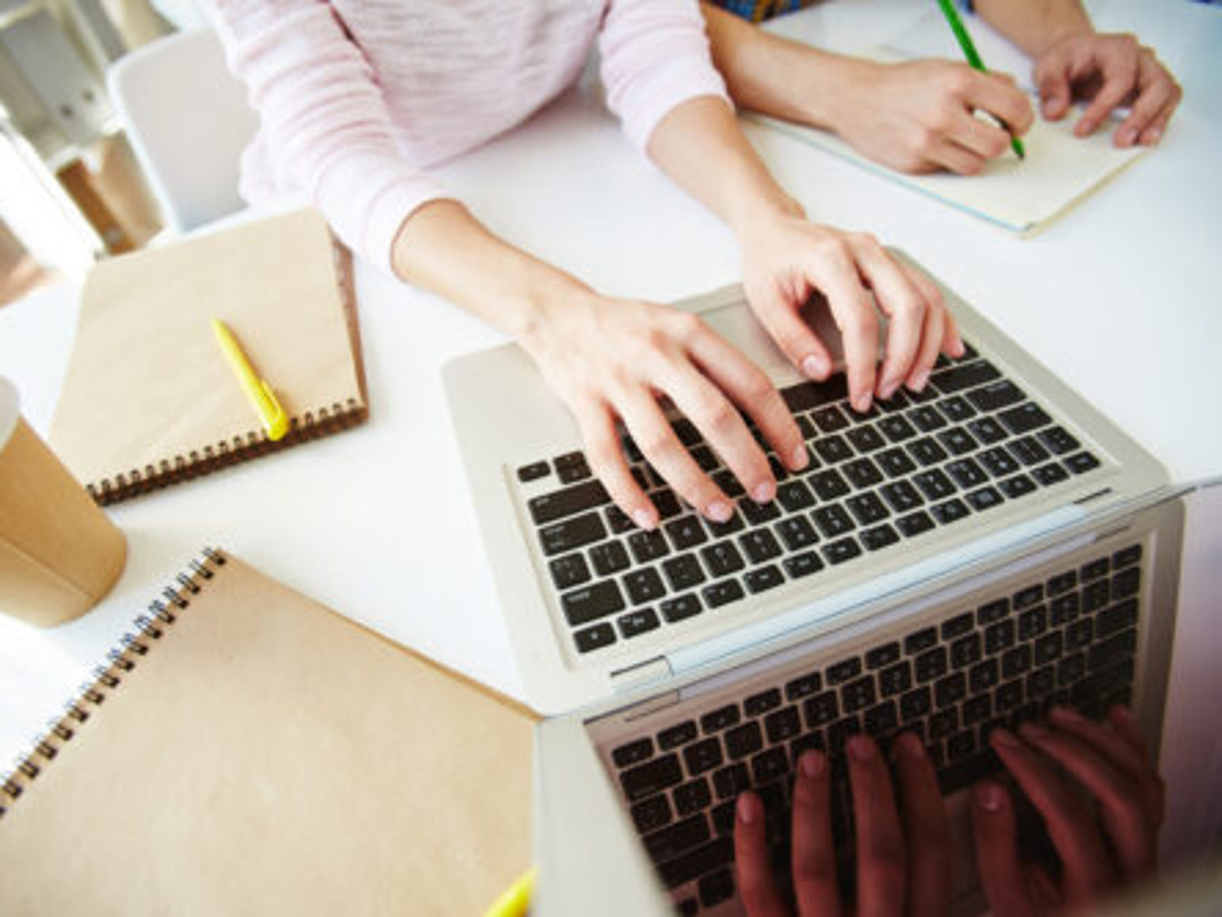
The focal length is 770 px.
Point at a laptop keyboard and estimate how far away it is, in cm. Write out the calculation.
Pixel: (807, 513)
Edges: (549, 574), (1066, 430)
Size in pixels = √((1066 − 549)² + (574 − 430)²) = 537 px
Real size ≈ 23.8 cm
Distance from the camera = focal length × real size ÷ size in pixels = 770 × 23.8 ÷ 537 = 34.1 cm
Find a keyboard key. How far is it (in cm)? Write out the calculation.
Pixel: (568, 502)
Edges: (529, 513), (604, 491)
Size in pixels = √((604 − 529)² + (513 − 491)²) = 78 px
Real size ≈ 3.6 cm
Distance from the camera = focal length × real size ÷ size in pixels = 770 × 3.6 ÷ 78 = 35.5 cm
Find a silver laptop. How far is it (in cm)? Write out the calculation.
Pixel: (780, 546)
Edges: (488, 557), (1132, 441)
Size in pixels = √((1132 − 488)² + (557 − 441)²) = 654 px
Real size ≈ 28.6 cm
Distance from the camera = focal length × real size ÷ size in pixels = 770 × 28.6 ÷ 654 = 33.7 cm
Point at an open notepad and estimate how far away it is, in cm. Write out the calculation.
Pixel: (1005, 174)
Edges: (749, 117), (1099, 185)
Size in pixels = √((1099 − 749)² + (185 − 117)²) = 357 px
Real size ≈ 22.5 cm
Distance from the camera = focal length × real size ÷ size in pixels = 770 × 22.5 ÷ 357 = 48.5 cm
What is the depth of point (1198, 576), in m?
0.346
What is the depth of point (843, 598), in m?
0.314
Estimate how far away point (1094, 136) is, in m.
0.508
